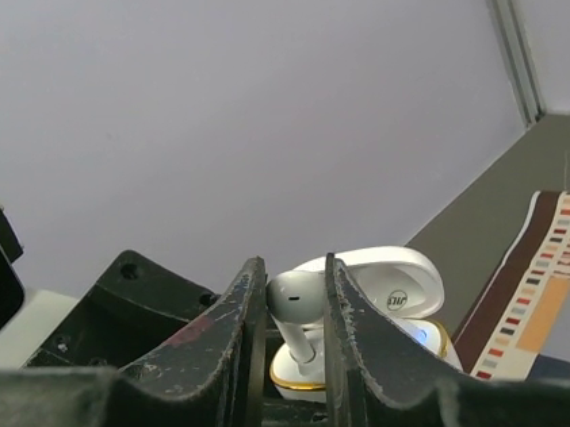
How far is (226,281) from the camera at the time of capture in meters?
0.658

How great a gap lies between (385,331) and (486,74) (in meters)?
0.806

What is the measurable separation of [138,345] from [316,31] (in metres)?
0.531

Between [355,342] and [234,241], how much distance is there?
56.7 centimetres

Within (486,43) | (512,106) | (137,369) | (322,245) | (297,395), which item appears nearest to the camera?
(137,369)

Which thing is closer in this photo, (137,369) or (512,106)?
(137,369)

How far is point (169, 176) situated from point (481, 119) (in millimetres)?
503

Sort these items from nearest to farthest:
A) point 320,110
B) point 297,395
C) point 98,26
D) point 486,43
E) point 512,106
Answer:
point 297,395
point 98,26
point 320,110
point 486,43
point 512,106

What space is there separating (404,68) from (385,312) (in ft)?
2.043

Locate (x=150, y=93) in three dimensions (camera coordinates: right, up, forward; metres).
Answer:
(-0.141, 0.127, 0.565)

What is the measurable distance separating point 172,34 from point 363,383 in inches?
21.75

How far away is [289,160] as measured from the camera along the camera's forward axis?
2.181 ft

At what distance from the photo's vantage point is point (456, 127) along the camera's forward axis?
79.6 centimetres

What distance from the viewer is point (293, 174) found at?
671mm

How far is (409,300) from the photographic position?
155 mm

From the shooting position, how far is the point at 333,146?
692mm

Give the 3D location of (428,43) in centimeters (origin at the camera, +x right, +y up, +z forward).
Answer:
(20.3, 24.1, 73.5)

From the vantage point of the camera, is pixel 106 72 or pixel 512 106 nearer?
pixel 106 72

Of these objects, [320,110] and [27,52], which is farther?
[320,110]

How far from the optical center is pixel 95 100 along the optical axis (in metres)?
0.540

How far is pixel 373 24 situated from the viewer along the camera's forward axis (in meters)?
0.682

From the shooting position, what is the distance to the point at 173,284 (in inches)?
7.96

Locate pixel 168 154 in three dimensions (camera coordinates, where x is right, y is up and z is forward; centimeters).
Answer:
(-12.8, 6.5, 58.9)
